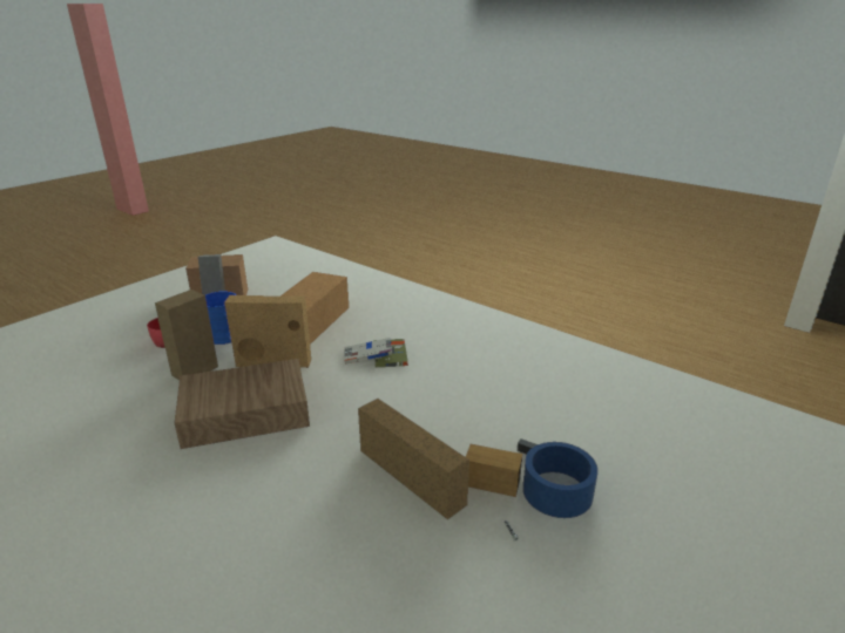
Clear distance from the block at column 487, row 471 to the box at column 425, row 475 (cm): 2.2 cm
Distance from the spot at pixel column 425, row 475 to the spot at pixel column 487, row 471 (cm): 8.6 cm
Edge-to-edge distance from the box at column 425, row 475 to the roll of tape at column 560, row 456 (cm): 7.9 cm
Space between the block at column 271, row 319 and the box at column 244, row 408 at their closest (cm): 4.6 cm
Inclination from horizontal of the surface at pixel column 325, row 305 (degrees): 89 deg
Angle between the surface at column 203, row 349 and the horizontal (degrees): 90 deg
